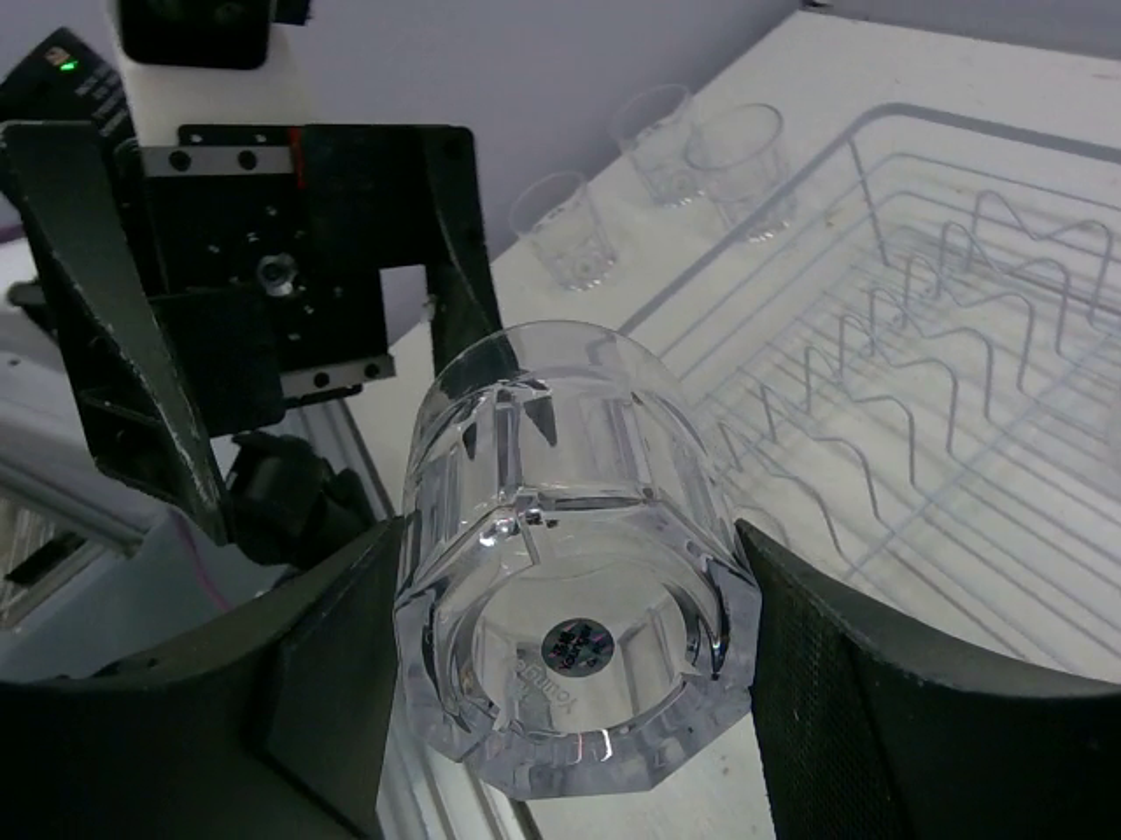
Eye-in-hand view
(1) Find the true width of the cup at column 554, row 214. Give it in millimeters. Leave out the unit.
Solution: 71
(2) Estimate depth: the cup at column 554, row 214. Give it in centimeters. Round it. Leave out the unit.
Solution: 67
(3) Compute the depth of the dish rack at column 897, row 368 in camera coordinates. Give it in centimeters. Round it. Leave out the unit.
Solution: 48
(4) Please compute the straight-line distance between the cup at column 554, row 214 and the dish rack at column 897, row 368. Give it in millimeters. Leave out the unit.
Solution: 351
